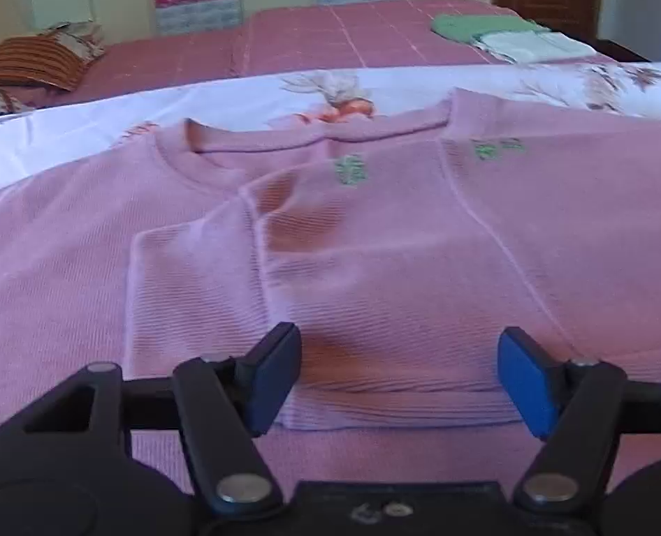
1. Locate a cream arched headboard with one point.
not in frame
